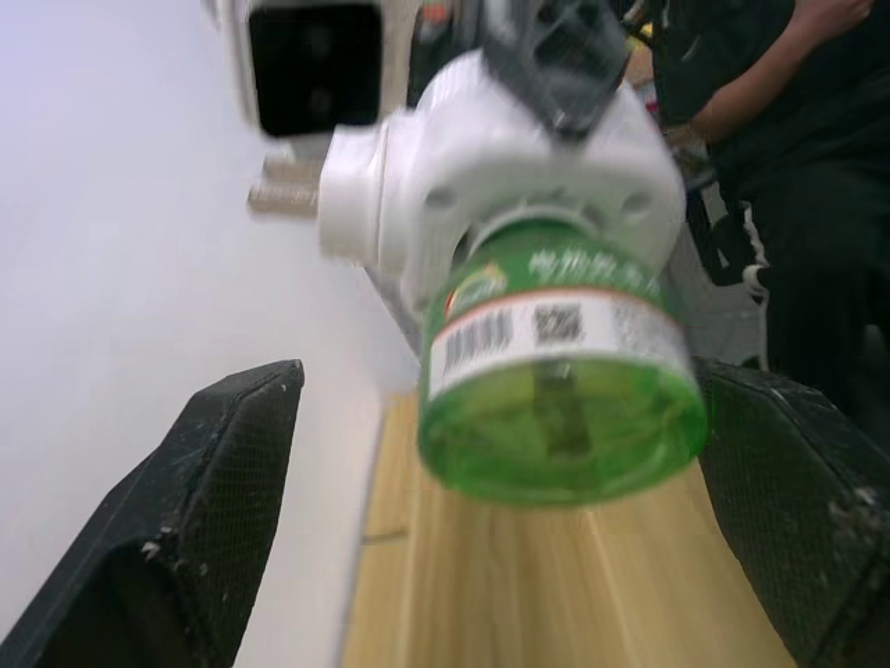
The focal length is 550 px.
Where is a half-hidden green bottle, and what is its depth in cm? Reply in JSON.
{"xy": [576, 341], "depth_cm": 7.1}
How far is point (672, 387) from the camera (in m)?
0.08
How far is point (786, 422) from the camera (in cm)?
7.0
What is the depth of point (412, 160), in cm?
10.3
